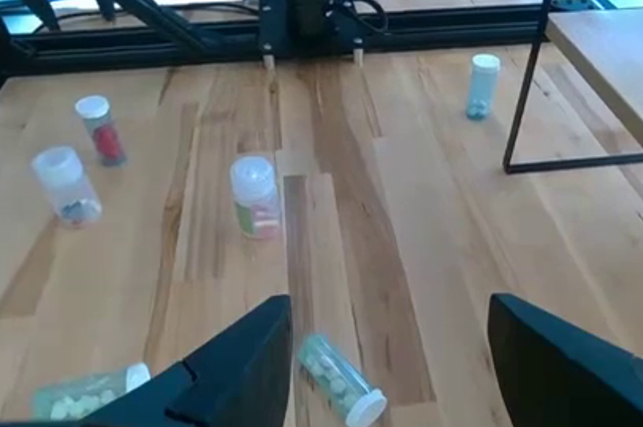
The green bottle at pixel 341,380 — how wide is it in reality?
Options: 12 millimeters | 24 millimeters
24 millimeters
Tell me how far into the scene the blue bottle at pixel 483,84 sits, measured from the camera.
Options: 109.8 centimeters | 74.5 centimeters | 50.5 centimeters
50.5 centimeters
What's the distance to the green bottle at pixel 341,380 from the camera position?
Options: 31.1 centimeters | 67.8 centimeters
31.1 centimeters
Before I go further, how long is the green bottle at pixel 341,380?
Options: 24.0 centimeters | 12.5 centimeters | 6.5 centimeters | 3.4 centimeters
6.5 centimeters
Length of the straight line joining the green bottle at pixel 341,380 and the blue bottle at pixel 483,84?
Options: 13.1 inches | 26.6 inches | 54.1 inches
13.1 inches
